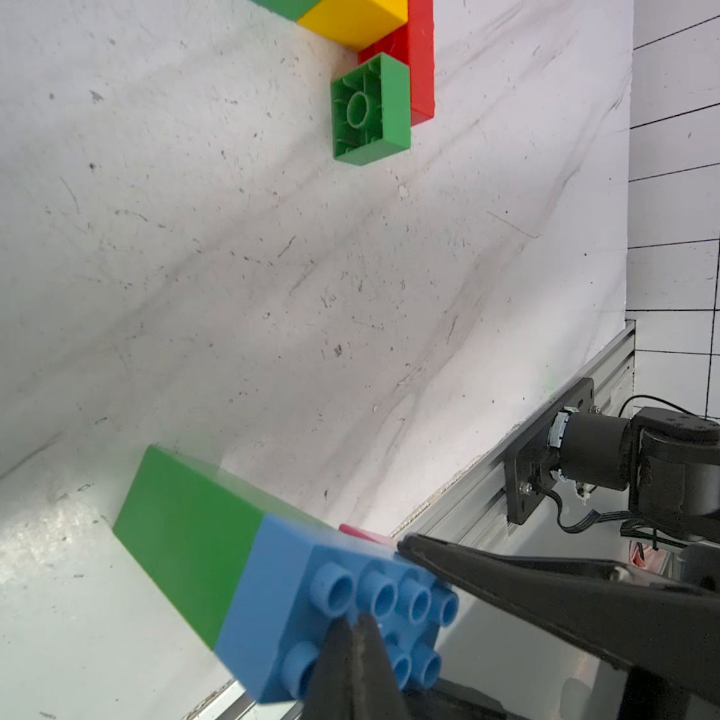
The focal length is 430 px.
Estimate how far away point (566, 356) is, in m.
0.455
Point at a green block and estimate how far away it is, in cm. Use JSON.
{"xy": [370, 94], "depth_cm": 19.2}
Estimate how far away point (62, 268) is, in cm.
13.5
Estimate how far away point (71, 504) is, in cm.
14.4
